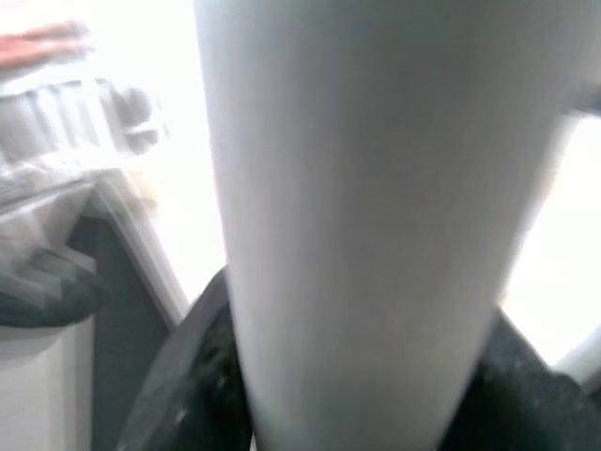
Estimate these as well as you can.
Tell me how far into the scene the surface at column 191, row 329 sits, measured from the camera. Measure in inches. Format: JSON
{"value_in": 2.5}

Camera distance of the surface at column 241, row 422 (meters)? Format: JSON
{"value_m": 0.061}

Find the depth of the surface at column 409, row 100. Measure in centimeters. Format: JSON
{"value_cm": 4.3}

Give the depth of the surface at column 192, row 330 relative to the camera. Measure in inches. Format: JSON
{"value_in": 2.5}

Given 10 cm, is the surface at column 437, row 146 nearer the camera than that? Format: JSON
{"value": true}

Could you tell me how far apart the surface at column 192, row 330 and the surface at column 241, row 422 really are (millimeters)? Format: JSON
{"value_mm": 17}

